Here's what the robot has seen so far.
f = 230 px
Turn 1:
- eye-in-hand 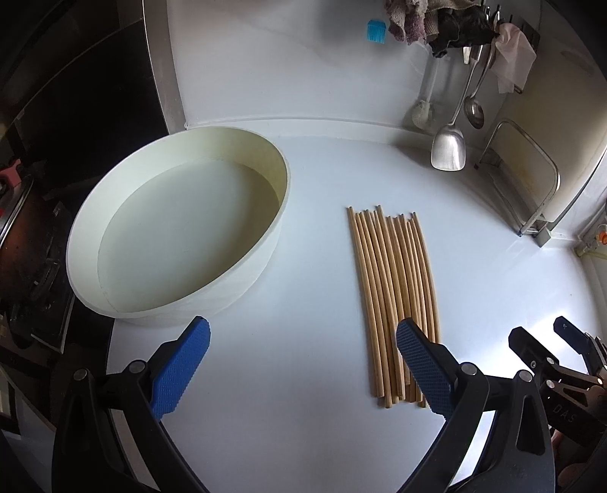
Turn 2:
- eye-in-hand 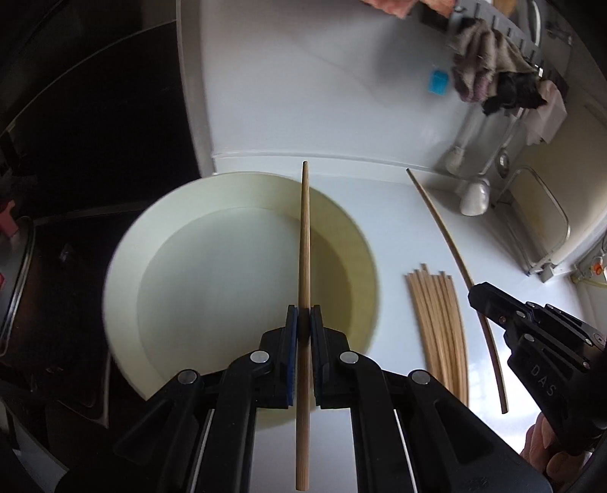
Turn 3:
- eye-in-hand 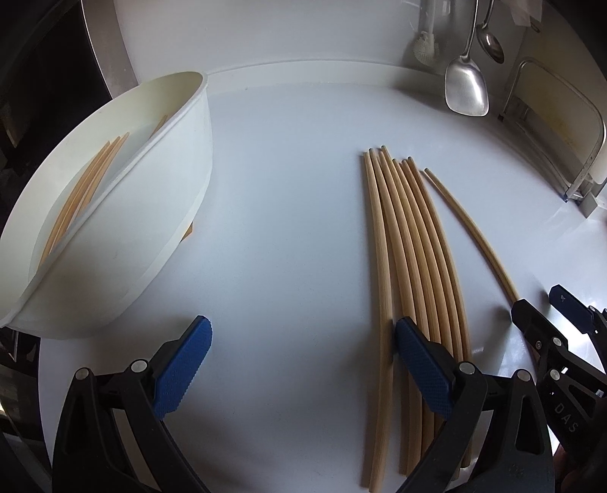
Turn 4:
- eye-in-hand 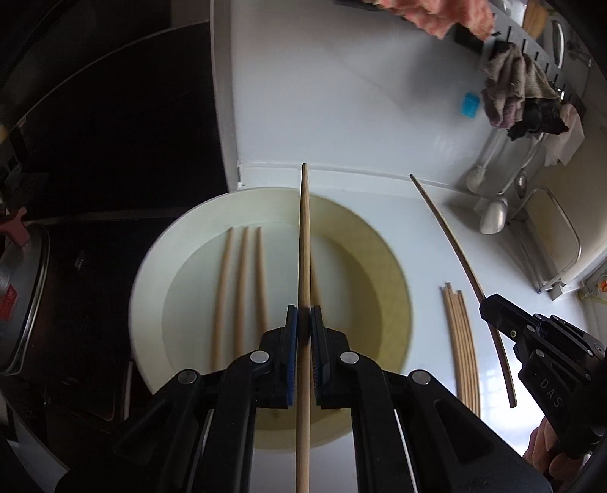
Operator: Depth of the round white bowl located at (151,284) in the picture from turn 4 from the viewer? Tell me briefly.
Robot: Depth: 218 mm.
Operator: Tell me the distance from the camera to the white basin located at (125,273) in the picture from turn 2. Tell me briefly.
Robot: 212 mm.
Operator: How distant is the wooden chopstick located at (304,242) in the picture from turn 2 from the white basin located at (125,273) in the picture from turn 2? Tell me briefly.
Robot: Best guess: 220 mm.
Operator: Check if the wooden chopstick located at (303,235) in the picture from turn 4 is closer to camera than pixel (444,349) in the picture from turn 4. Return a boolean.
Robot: True
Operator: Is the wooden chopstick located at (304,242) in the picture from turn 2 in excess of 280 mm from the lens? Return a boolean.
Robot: False
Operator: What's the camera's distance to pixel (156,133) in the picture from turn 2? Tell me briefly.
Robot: Approximately 243 mm.
